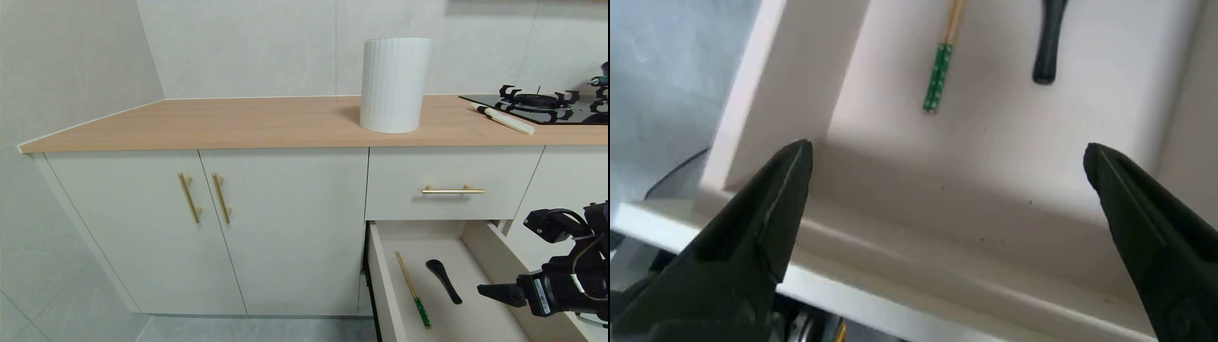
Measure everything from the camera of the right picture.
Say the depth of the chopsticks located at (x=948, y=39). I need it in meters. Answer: Close to 0.396 m.
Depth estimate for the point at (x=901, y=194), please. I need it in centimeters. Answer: Close to 39.1 cm.
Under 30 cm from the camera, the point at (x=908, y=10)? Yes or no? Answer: no
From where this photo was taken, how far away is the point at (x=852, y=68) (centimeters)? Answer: Roughly 40.6 cm from the viewpoint.
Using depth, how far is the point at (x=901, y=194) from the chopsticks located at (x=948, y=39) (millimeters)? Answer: 176 mm
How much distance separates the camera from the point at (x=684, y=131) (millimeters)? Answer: Maybe 880 mm.
